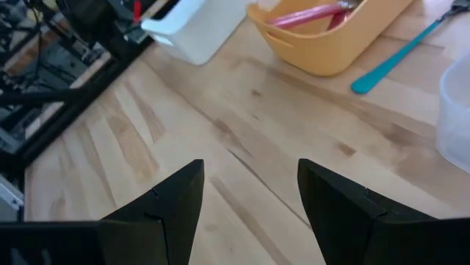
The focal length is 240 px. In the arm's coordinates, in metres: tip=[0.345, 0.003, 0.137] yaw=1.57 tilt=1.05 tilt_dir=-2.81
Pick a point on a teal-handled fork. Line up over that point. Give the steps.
Teal-handled fork: at (364, 84)
Where the gripper would land: (325, 232)
Gap right in the picture ≈ 0.073 m
Gap up in the picture ≈ 0.145 m
Picture right, in the arm's axes = (cos(yaw), sin(yaw)) = (cos(1.57), sin(1.57)) = (0.001, 1.000)
Picture up, in the arm's axes = (-sin(yaw), cos(yaw)) = (-1.000, 0.001)
Move = gap right · picture right + gap up · picture up = 0.073 · (0.001, 1.000) + 0.145 · (-1.000, 0.001) = (-0.145, 0.073) m
Goal = tip + move = (0.345, 0.003) + (-0.145, 0.073) = (0.200, 0.076) m
Length of the move = √((-0.145)² + 0.073²) = 0.162 m
Lined up to begin with (within 0.02 m)? 0.162 ≥ 0.02, so no
